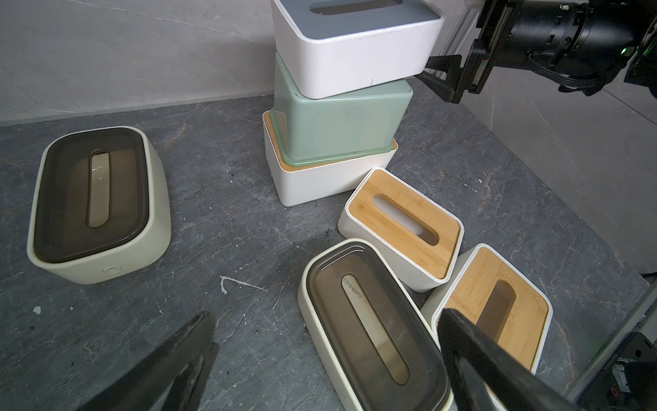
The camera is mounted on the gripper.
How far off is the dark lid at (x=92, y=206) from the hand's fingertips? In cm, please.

Around 34.9 centimeters to the dark lid at (x=92, y=206).

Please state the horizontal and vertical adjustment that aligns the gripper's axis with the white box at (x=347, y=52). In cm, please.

You'd move 2.0 centimeters right and 10.5 centimeters up.

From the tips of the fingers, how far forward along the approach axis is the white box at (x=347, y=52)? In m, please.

Something like 0.212 meters.

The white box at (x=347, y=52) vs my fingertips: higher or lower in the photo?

The white box at (x=347, y=52) is higher in the photo.

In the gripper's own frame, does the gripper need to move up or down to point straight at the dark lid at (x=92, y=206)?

Move down.

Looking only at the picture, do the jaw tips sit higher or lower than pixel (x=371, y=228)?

The jaw tips are lower in the picture.

